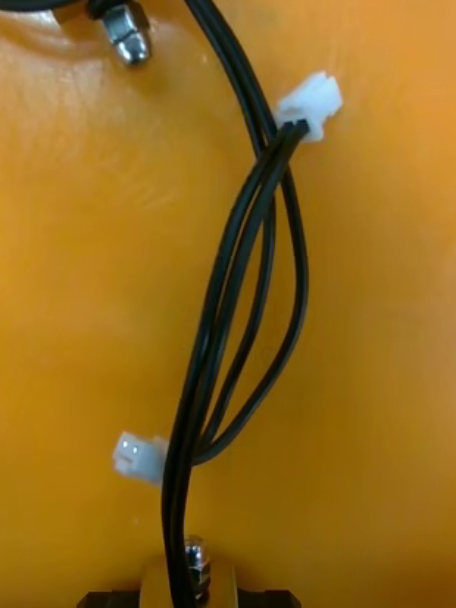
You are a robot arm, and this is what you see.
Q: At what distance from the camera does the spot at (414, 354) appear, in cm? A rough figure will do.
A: 9 centimeters
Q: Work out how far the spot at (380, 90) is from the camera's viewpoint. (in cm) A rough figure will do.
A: 8 centimeters
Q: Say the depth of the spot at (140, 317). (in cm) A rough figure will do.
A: 9 centimeters
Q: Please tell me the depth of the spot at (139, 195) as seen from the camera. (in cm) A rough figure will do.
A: 8 centimeters
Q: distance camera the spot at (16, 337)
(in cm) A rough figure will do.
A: 8 centimeters
